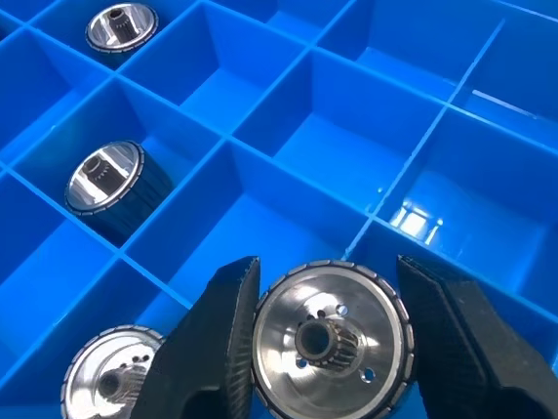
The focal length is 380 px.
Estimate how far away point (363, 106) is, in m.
0.152
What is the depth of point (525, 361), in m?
0.063
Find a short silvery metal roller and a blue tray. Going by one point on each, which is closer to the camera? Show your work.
Short silvery metal roller: pixel (333, 342), depth ≈ 8.2 cm
Blue tray: pixel (361, 131), depth ≈ 16.2 cm
Compare the depths: 8.2 < 16.2
Closer to the camera: short silvery metal roller
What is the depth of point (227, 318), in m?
0.079
